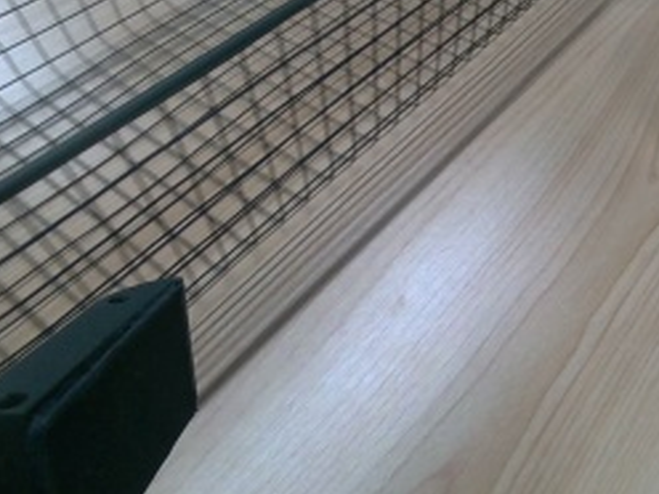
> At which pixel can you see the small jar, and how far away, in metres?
I don't see any small jar in this image.
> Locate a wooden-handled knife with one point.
I don't see the wooden-handled knife anywhere in the frame.
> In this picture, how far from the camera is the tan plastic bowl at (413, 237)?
I don't see the tan plastic bowl anywhere in the frame.
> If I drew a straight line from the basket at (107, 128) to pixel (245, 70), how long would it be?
0.146 m
